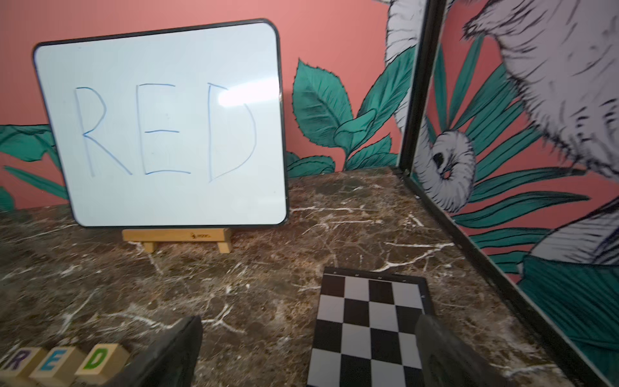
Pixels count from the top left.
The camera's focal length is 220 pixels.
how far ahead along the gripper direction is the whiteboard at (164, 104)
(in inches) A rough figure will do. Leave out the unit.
12
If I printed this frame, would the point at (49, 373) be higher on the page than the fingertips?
no
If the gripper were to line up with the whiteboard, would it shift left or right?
left
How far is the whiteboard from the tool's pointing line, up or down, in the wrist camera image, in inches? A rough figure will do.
up: 2
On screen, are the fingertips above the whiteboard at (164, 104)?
no
